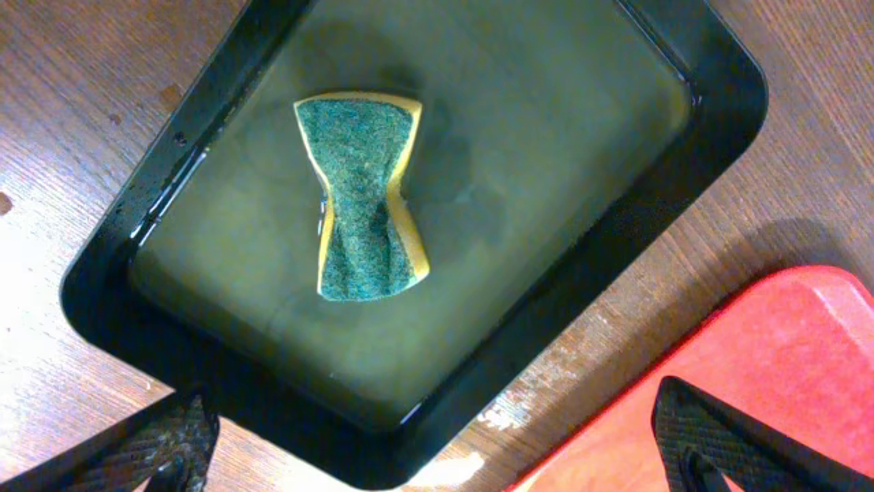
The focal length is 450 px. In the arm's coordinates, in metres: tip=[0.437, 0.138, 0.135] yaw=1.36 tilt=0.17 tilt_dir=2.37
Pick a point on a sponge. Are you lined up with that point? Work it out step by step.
Sponge: pixel (359, 125)
Spot straight below the gripper: (413, 244)
Gap right in the picture ≈ -0.021 m
Gap up in the picture ≈ 0.053 m
Picture right, in the arm's axes = (cos(yaw), sin(yaw)) = (cos(1.36), sin(1.36)) = (0.209, 0.978)
Picture up, in the arm's axes = (-sin(yaw), cos(yaw)) = (-0.978, 0.209)
Move = gap right × picture right + gap up × picture up = -0.021 × (0.209, 0.978) + 0.053 × (-0.978, 0.209) = (-0.056, -0.009) m
New position = tip + move = (0.437, 0.138) + (-0.056, -0.009) = (0.381, 0.129) m
Length of the move = √((-0.056)² + (-0.009)²) = 0.057 m
Lined up (within 0.02 m)? 0.057 ≥ 0.02, so no
